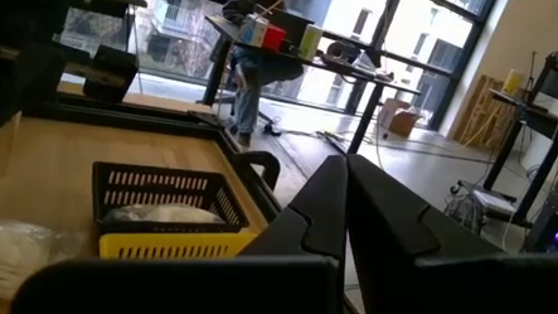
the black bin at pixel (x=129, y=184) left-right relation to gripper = left
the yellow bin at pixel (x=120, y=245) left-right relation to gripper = left
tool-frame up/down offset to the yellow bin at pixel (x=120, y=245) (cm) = down 18
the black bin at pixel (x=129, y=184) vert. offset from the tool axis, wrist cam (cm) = down 20
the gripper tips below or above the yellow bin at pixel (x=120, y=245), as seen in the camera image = above
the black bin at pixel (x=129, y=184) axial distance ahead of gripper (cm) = 31
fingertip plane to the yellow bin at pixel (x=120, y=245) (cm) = 18
